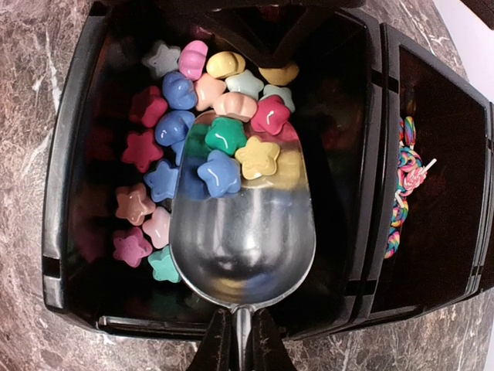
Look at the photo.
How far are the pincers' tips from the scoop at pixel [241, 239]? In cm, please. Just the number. 3.7
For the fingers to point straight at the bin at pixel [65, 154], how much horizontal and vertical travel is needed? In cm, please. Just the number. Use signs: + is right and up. -5.4, +6.6
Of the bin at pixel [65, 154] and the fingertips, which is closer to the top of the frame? the bin at pixel [65, 154]
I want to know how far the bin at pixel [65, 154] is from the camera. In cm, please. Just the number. 6.9
